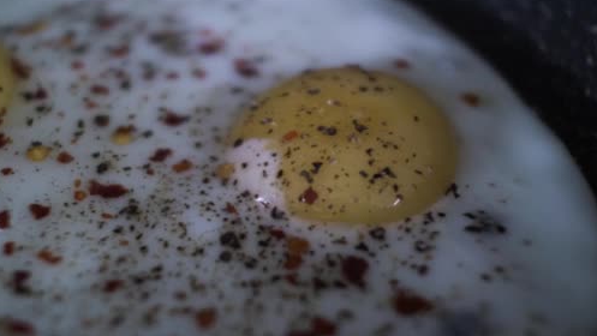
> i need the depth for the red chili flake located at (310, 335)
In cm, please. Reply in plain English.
Depth: 15.3 cm.
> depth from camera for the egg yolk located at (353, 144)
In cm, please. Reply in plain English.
It's about 16.5 cm away.
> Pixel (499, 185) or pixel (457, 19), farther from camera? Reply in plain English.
I think pixel (457, 19).
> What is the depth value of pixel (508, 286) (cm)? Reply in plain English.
Around 15.7 cm.
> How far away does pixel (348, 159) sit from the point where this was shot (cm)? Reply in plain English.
Looks like 16.4 cm.
